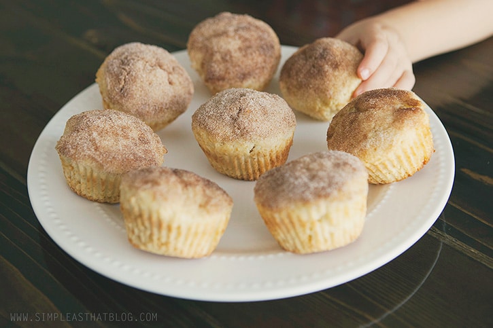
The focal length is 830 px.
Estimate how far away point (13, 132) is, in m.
0.688
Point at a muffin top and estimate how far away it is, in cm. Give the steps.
Pixel: (175, 191)
Opposite edges: (122, 180), (232, 202)
Size in pixels = sqrt((232 - 122)^2 + (202 - 180)^2) = 112 px
True size: about 6.9 cm
Distance from the camera = focal length * true size / size in pixels = 830 * 6.9 / 112 = 51.1 cm
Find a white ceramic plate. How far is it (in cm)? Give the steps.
Pixel: (245, 229)
Opposite edges: (34, 209), (432, 223)
Size in pixels = sqrt((432 - 34)^2 + (223 - 209)^2) = 398 px
True size: about 25.7 cm
Distance from the camera = focal length * true size / size in pixels = 830 * 25.7 / 398 = 53.6 cm
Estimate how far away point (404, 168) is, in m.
0.569
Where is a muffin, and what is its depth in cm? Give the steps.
Pixel: (174, 211)
Opposite edges: (121, 196), (226, 226)
Size in pixels = sqrt((226 - 121)^2 + (226 - 196)^2) = 109 px
True size: about 6.6 cm
Distance from the camera = focal length * true size / size in pixels = 830 * 6.6 / 109 = 50.3 cm
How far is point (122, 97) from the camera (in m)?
0.629
